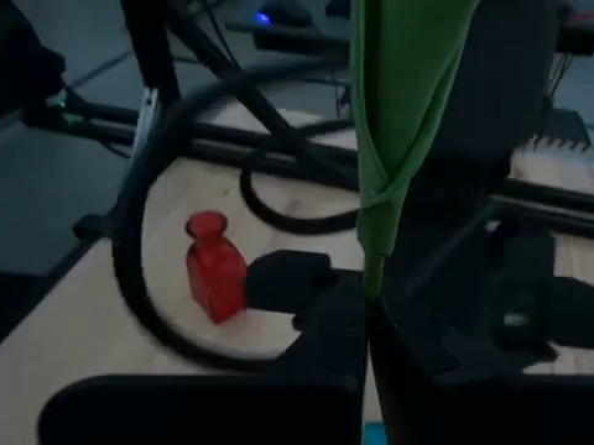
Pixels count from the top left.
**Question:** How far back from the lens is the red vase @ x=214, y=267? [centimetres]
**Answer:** about 37.2 cm

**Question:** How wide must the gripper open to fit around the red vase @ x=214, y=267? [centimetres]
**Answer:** about 5.3 cm

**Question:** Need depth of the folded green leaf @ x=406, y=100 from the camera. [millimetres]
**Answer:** about 79 mm

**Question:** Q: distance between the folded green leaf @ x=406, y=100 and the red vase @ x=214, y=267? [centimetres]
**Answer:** about 32.4 cm

